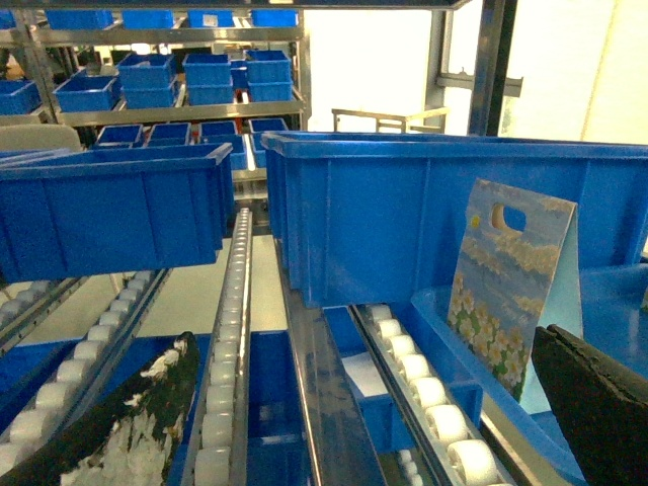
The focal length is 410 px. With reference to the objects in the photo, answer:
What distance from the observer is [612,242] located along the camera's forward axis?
507mm

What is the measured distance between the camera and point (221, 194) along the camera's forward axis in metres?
0.729

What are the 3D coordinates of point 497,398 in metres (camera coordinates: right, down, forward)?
(0.112, 0.101, 0.275)

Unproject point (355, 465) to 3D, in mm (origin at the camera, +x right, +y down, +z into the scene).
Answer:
(14, 127, 239)

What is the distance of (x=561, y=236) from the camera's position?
9.98 inches

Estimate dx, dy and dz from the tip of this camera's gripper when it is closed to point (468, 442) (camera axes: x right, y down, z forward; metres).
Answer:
(0.082, 0.107, 0.171)

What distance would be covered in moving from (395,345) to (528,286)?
0.519 feet

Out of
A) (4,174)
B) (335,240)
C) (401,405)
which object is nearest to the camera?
(401,405)

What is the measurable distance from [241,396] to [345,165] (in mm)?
230

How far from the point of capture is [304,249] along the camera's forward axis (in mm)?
410

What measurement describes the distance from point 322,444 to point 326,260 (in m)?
0.195

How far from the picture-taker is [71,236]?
1.938ft

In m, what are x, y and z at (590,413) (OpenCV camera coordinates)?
(0.052, 0.033, 0.081)

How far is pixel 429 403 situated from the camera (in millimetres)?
318

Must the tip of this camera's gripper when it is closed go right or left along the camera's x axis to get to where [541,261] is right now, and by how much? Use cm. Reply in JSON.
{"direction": "right", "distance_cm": 12.9}

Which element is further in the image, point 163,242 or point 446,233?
point 163,242

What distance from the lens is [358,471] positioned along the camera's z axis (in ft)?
0.774

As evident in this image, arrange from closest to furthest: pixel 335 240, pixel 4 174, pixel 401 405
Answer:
pixel 401 405 < pixel 335 240 < pixel 4 174

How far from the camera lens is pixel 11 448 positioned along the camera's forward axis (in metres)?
0.292

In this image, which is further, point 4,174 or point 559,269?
point 4,174

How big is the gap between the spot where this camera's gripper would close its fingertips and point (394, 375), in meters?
0.286

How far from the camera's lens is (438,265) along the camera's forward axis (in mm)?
446

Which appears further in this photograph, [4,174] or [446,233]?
[4,174]

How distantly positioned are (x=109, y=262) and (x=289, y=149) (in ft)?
1.344

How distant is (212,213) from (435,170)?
0.383 m

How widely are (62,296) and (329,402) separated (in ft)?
1.787

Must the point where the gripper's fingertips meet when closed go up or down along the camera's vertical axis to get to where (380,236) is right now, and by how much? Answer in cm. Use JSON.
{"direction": "up", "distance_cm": 3.8}
